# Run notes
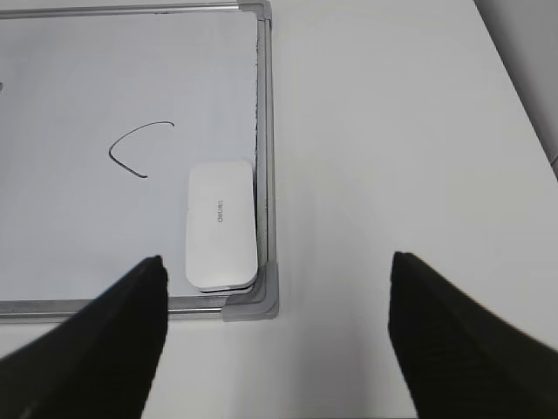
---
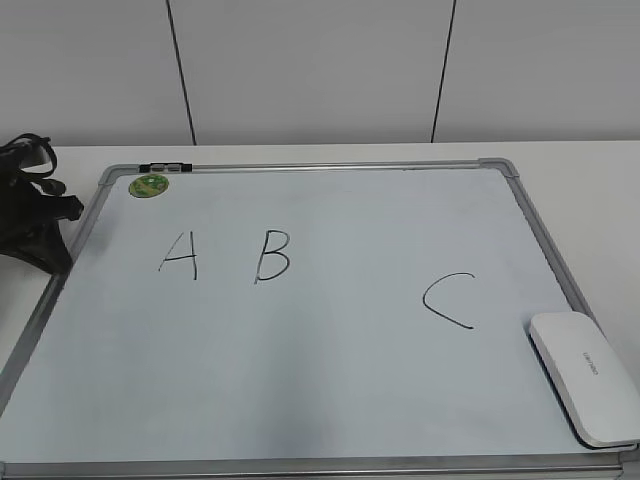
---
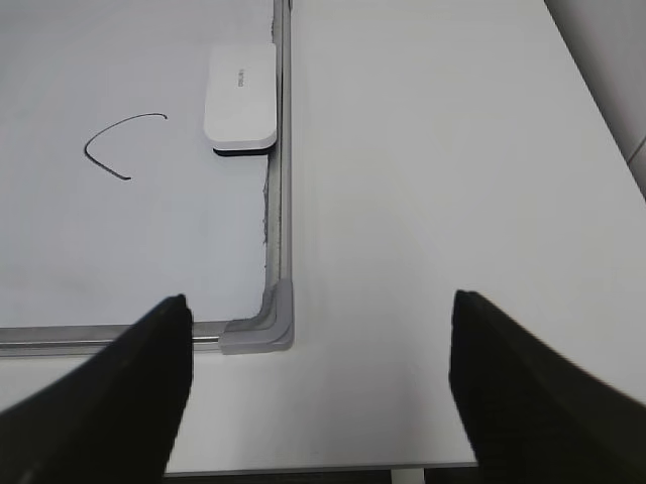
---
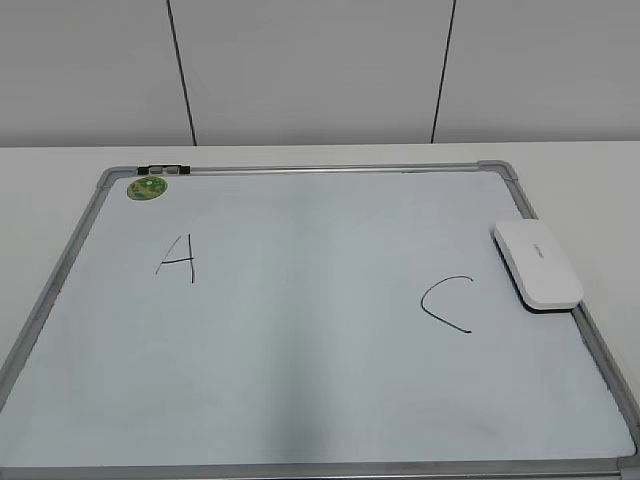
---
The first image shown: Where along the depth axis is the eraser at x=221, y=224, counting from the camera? Maybe 15.0 inches.
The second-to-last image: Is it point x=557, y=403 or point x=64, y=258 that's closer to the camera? It's point x=557, y=403.
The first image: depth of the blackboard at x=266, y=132 It's 17.8 inches away.
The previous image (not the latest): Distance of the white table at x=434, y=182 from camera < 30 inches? Yes.
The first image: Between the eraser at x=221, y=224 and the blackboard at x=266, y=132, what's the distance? It comes to 4.8 inches.
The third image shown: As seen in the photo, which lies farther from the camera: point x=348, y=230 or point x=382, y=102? Point x=382, y=102 is the more distant one.
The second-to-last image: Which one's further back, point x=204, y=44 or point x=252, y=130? Point x=204, y=44, I'd say.
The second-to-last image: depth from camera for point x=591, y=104 17.6 inches.
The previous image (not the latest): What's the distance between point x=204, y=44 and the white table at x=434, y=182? Somewhere around 10.8 inches.
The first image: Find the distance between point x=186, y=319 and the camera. About 13.6 inches from the camera.
